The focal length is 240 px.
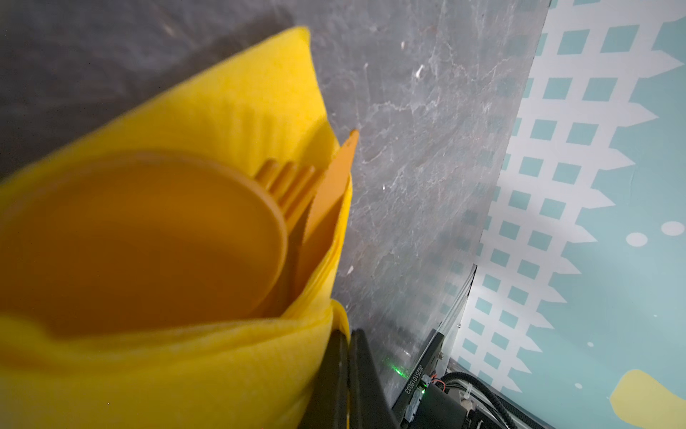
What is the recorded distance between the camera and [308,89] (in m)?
0.068

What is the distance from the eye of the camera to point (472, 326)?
0.567 metres

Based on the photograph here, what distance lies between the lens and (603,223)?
1.264ft

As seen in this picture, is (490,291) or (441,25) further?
(490,291)

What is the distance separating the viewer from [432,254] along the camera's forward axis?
0.225 meters

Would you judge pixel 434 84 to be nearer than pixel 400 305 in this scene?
Yes

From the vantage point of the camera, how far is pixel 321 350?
7.5 cm

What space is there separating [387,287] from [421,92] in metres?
0.112

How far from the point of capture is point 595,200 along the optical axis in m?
0.385

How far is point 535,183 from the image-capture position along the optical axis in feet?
1.416

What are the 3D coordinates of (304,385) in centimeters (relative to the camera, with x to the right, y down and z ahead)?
(-1.2, 4.7, 6.8)

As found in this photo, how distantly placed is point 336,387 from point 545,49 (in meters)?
0.538

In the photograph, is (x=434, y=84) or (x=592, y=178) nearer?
(x=434, y=84)

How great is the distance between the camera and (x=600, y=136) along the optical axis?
36.7cm

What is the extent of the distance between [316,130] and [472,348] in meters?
0.683

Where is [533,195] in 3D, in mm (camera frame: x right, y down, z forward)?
(341, -20, 437)

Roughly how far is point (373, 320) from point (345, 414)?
0.100 m

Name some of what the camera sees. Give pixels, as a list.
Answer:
- round spoon bowl [148, 238]
- yellow paper napkin [229, 111]
